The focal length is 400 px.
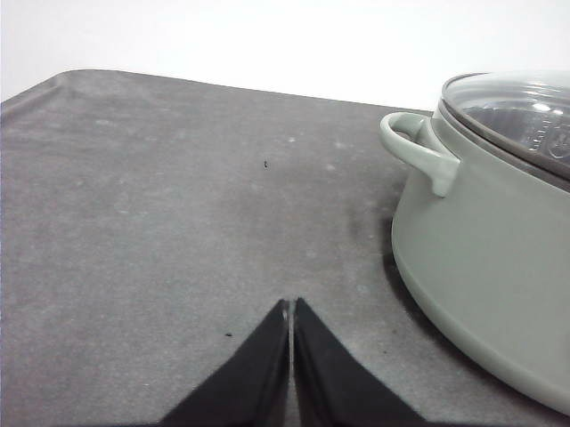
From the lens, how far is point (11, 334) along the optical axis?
0.793 feet

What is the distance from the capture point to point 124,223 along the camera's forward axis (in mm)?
346

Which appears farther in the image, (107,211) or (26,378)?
(107,211)

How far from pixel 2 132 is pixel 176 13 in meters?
0.332

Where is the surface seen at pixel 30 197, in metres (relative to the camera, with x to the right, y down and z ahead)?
(-0.235, -0.014, 0.360)

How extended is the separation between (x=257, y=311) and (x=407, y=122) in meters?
0.169

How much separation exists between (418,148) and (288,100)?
0.496 meters

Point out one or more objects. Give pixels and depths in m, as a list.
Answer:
- grey cloth (161, 205): 0.377 m
- steamer (485, 241): 0.215 m

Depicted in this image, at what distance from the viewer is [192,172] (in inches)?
17.20

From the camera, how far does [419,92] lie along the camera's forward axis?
28.82 inches

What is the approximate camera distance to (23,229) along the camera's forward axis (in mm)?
322

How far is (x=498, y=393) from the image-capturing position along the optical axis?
24.8 centimetres

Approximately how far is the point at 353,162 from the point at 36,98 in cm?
44.5

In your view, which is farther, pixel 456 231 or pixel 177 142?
pixel 177 142

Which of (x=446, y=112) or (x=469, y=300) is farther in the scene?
(x=446, y=112)

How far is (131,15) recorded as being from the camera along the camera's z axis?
654 mm

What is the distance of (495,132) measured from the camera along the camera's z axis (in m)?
0.211

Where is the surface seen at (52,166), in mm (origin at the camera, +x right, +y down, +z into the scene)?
(-245, -46, 409)
